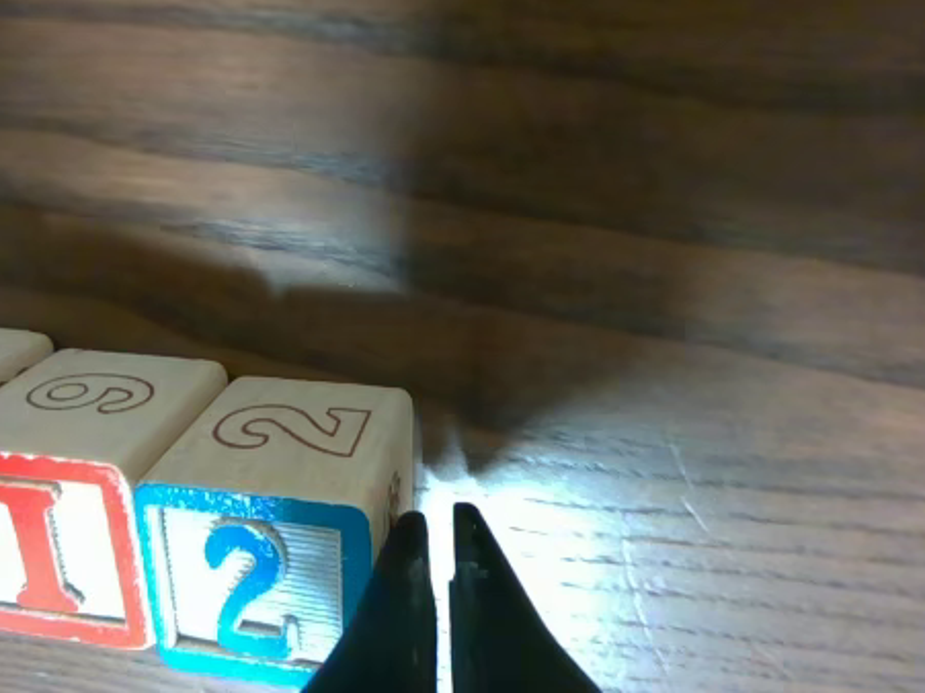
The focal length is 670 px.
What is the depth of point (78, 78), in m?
0.09
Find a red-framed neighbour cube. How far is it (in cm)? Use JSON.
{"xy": [33, 464], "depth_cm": 8.1}
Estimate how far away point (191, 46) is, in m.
0.09
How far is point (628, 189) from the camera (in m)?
0.09
